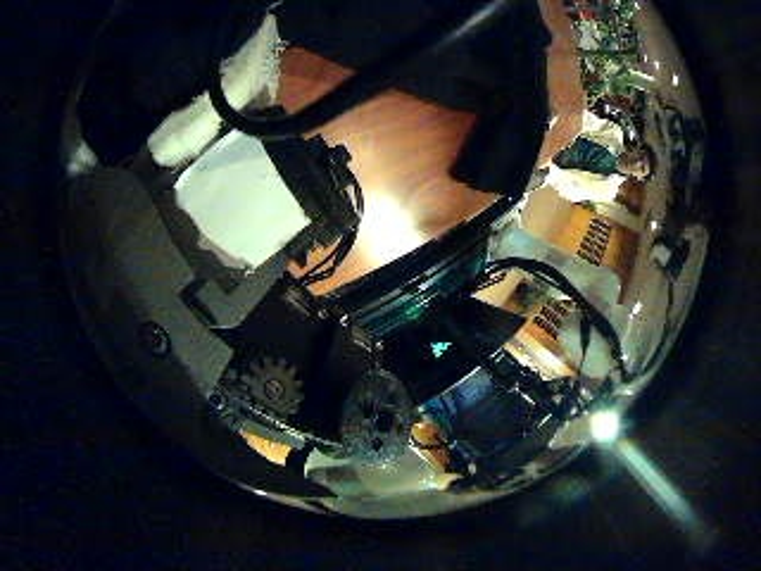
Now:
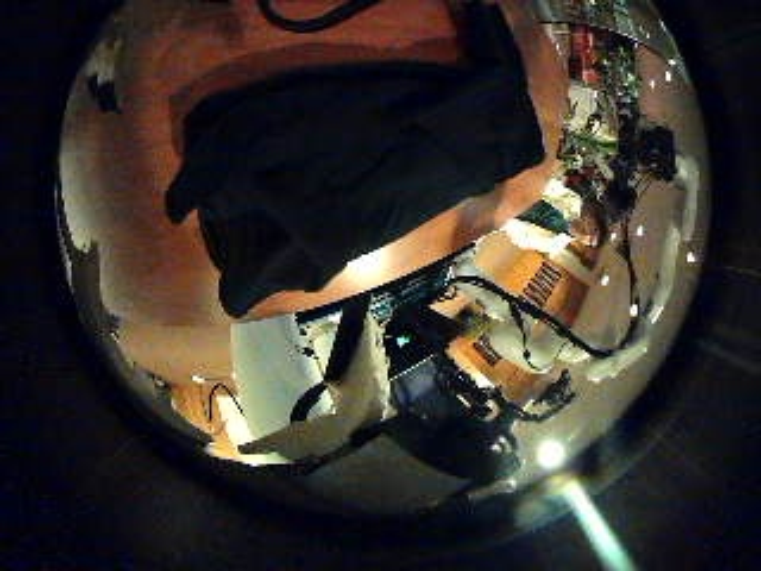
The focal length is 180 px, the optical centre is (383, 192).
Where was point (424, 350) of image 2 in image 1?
[467, 362]
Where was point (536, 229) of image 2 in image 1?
[582, 175]
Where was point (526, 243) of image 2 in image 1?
[575, 194]
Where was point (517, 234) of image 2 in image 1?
[563, 185]
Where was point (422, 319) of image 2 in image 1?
[462, 319]
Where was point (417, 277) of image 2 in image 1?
[439, 260]
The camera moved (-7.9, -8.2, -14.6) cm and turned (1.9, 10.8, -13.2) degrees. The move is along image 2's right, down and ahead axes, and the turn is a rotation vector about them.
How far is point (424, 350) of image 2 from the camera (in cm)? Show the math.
Same point in image 1: (467, 362)
Lens distortion: too large to triangulate
Estimated depth ≈ 40.2 cm
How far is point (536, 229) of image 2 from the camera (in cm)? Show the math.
Same point in image 1: (582, 175)
Lens distortion: too large to triangulate
Estimated depth ≈ 95.3 cm
